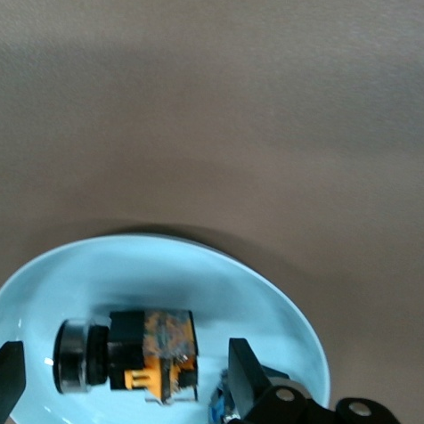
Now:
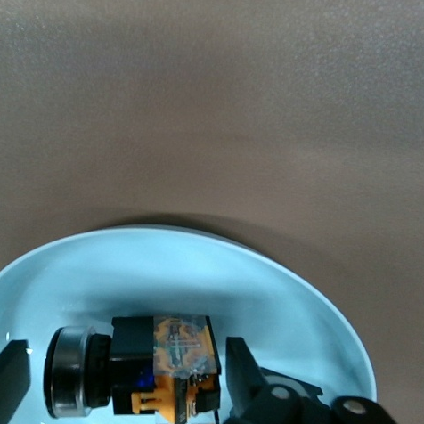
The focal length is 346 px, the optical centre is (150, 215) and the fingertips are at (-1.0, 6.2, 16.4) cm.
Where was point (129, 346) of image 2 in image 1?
[123, 334]
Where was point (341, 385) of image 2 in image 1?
[304, 372]
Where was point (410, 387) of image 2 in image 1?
[360, 376]
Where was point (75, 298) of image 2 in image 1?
[79, 294]
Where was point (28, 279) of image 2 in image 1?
[39, 277]
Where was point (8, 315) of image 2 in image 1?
[23, 308]
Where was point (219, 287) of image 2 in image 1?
[199, 285]
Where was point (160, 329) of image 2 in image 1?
[150, 320]
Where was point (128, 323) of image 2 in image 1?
[123, 316]
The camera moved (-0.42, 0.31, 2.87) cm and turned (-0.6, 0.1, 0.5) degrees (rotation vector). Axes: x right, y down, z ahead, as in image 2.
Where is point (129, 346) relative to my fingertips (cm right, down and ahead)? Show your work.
Match in image 1: (123, 334)
Lens distortion: small
With the camera's turn undone = (123, 334) rotated by (0.6, -0.1, -0.5) degrees = (124, 330)
Shift in y = 330 - 346 = -16 px
Pixels from centre = 330 - 215 = 115 px
Depth = (focal length × move down - pixels from centre × move ahead) / shift = (346 × 0.31 - 115 × 2.87) / (-16) = (107.26 - 330.05) / (-16) = -222.79 / (-16) = 13.9 cm
Right of the camera = (x - centre x) × depth / focal length = (129 - 150) × 13.9 / 346 = -0.8 cm
Down from the camera = (y - centre y) × depth / focal length = (346 - 215) × 13.9 / 346 = 5.3 cm
From the fingertips = (right, down, depth) - fingertips = (-0.8, 5.3, 13.9) - (-1.0, 6.2, 16.4) = (0.2, -0.9, -2.5) cm
Between the fingers? maybe
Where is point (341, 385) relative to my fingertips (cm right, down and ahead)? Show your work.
Match in image 1: (304, 372)
Lens distortion: small
With the camera's turn undone = (304, 372) rotated by (0.6, -0.1, -0.5) degrees = (304, 366)
Shift in x = 304 - 341 = -37 px
Pixels from centre = 304 - 150 = 154 px
Depth = (focal length × move right - pixels from centre × move ahead) / shift = (346 × (-0.42) - 154 × 2.87) / (-37) = (-145.32 - 441.98) / (-37) = -587.3 / (-37) = 15.9 cm
Right of the camera ≈ 8.9 cm
Down from the camera ≈ 7.9 cm
From the fingertips = (right, down, depth) - fingertips = (8.9, 7.9, 15.9) - (-1.0, 6.2, 16.4) = (9.9, 1.7, -0.5) cm
Between the fingers? no
